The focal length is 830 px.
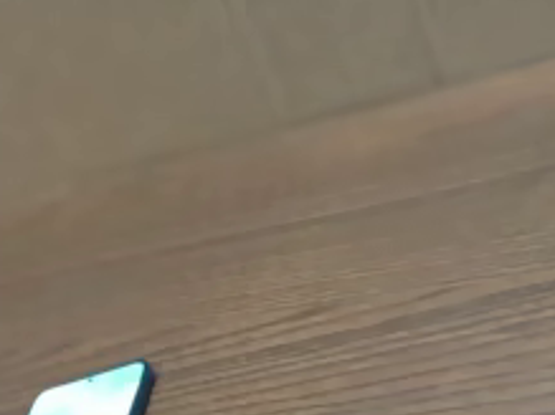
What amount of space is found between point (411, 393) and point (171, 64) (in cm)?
42.8

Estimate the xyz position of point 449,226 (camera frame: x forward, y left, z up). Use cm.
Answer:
(46.5, -9.8, -1.0)

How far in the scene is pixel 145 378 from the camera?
1.506 ft

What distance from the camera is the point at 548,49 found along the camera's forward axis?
0.591m

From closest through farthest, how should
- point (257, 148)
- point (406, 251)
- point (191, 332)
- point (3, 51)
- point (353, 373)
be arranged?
1. point (353, 373)
2. point (406, 251)
3. point (191, 332)
4. point (257, 148)
5. point (3, 51)

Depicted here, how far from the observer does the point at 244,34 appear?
67.2 cm

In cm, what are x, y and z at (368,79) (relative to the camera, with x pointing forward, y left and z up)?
(65.5, -7.4, 10.3)

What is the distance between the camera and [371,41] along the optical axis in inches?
25.05

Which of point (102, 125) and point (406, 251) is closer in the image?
point (406, 251)

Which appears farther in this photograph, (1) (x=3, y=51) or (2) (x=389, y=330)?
(1) (x=3, y=51)

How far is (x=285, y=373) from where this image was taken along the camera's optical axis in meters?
0.421

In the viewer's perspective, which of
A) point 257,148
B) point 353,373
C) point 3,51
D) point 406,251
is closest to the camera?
point 353,373

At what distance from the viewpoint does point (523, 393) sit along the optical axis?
0.340 meters

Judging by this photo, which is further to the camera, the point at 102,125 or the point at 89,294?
the point at 102,125

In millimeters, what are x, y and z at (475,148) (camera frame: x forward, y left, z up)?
(528, -129, 39)

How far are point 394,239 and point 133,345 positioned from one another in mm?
169

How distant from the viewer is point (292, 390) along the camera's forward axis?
0.407 metres

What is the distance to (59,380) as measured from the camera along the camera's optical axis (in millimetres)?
510

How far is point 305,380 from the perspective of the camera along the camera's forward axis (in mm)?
408

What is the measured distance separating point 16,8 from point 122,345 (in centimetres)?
37.2

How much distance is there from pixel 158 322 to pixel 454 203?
195mm

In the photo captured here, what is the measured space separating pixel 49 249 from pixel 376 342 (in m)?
0.374

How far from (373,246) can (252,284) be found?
0.079 m
